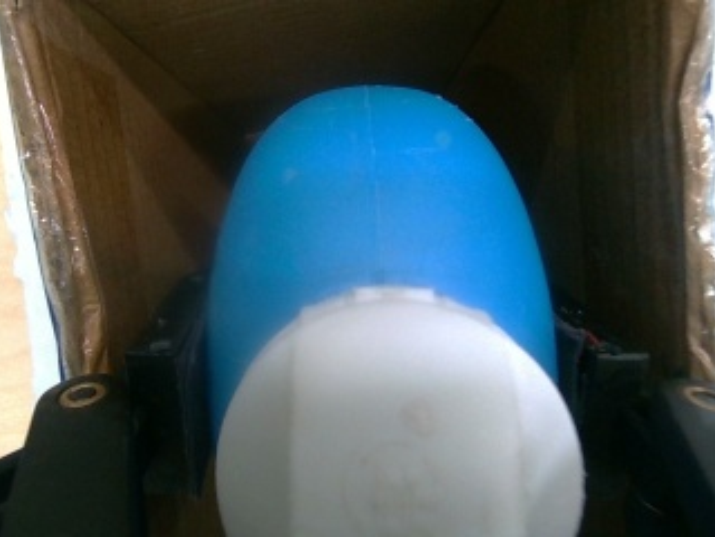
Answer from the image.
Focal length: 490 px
Of the blue bottle at x=380, y=236 and the point at x=166, y=61, which has the smaller depth?
The blue bottle at x=380, y=236
How far from the camera would you say the cardboard box at x=52, y=202 is? No need to be exact.
About 6 cm
I want to know how far the point at x=153, y=441 is from the camera. No need to be exact.
About 7 cm
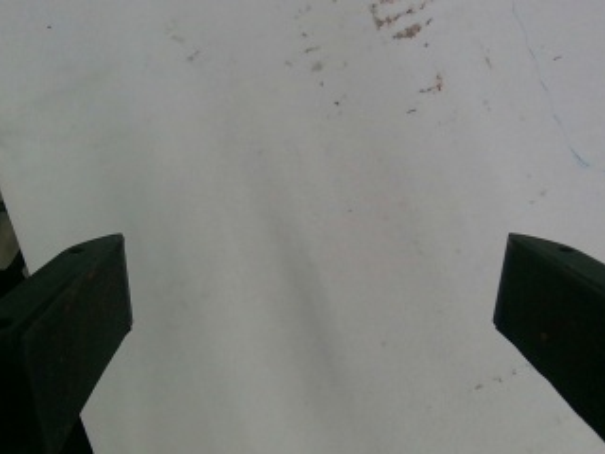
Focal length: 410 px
How far from the camera would you say the sheet at x=301, y=142 is? No need to be exact.
About 22 cm
I want to know how far the point at x=148, y=135 is from the camera. No need to be exact.
About 22 cm
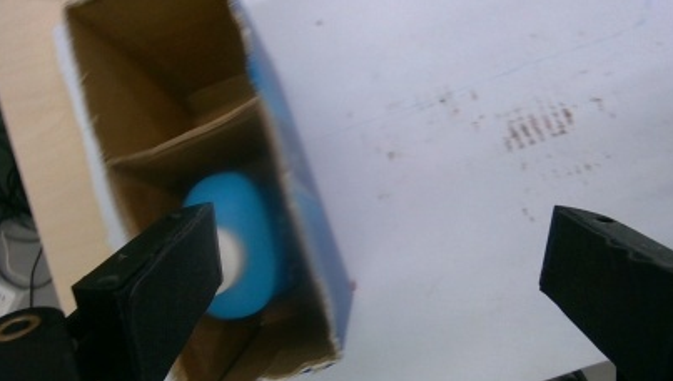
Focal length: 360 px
How far from the camera would you say the point at x=276, y=141 is? No need to be exact.
About 20 cm
I want to know how far the cardboard divider at x=184, y=144 is from the camera. No need to be exact.
About 21 cm
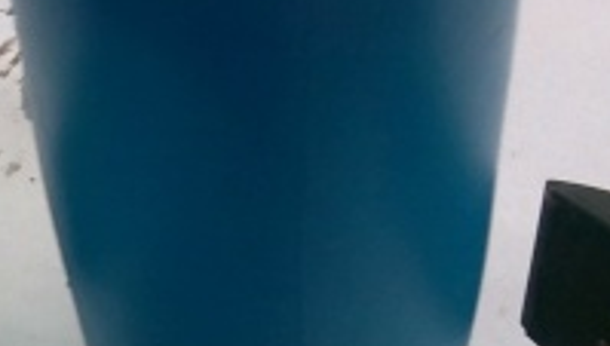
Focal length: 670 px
How far from the camera would you say the point at x=65, y=338 is? No need to be exact.
About 16 cm
I want to know how far the point at x=1, y=13 is from the camera. No need to be exact.
About 28 cm
